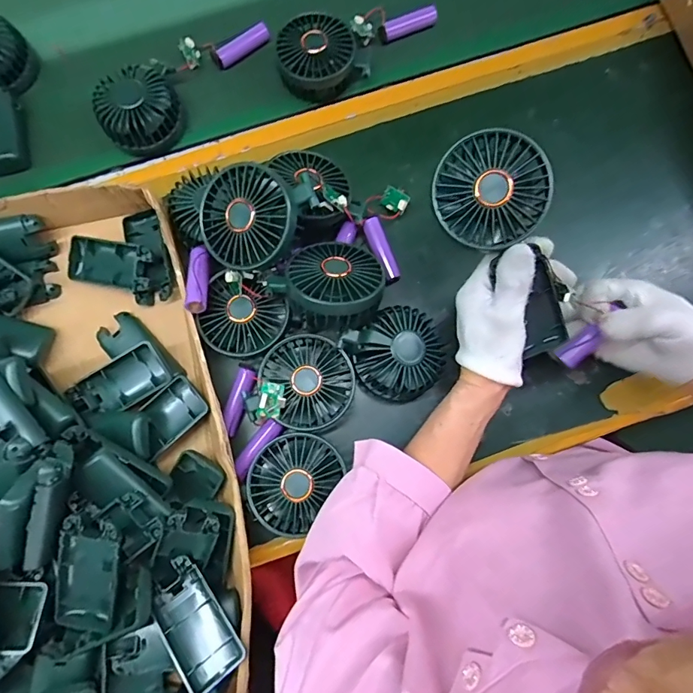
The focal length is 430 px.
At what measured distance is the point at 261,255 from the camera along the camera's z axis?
0.36m

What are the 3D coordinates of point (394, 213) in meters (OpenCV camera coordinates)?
(0.050, -0.139, 0.451)

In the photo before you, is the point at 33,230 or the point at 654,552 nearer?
the point at 654,552

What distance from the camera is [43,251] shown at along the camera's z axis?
433 mm

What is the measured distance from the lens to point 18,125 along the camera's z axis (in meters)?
0.48

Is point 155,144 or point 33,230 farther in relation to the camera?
point 155,144

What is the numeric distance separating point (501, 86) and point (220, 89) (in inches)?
13.05

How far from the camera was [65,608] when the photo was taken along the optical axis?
1.109 feet

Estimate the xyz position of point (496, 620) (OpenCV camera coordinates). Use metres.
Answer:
(0.081, 0.148, 0.233)

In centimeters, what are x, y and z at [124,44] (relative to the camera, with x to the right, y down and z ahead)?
(-27.4, -37.2, 53.2)

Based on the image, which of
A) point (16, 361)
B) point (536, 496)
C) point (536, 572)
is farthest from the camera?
point (16, 361)

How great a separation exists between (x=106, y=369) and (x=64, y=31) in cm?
44.4

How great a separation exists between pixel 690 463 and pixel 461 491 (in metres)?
0.17

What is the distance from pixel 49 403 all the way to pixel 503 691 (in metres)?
0.38

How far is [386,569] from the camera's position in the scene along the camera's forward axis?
314 mm

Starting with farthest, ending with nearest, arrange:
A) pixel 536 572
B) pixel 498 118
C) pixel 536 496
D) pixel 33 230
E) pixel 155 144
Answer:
pixel 498 118, pixel 155 144, pixel 33 230, pixel 536 496, pixel 536 572

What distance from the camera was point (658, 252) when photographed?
0.45 metres

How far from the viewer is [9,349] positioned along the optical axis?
0.40 meters

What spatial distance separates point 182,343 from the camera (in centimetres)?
43.7

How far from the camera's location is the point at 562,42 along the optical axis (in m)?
0.51

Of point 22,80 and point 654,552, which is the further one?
point 22,80

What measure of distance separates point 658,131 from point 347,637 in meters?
0.67

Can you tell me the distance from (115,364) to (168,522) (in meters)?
0.16
